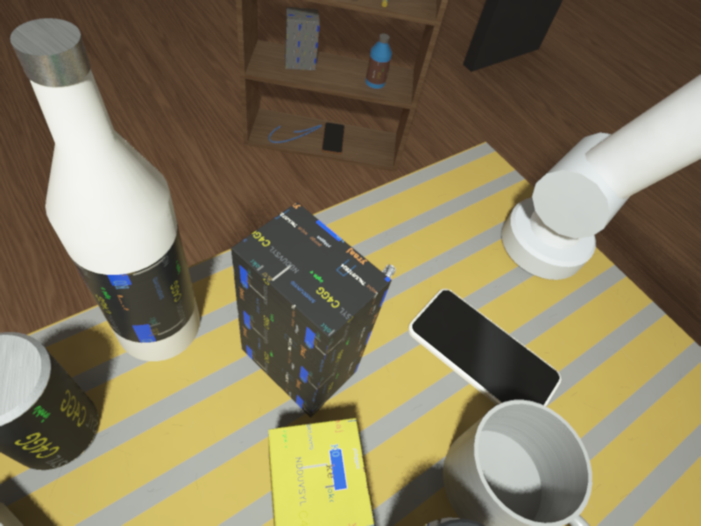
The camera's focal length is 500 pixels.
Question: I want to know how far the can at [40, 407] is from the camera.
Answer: 32.6cm

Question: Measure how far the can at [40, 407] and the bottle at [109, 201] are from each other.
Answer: 14.6cm

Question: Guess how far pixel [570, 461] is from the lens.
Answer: 40.2cm

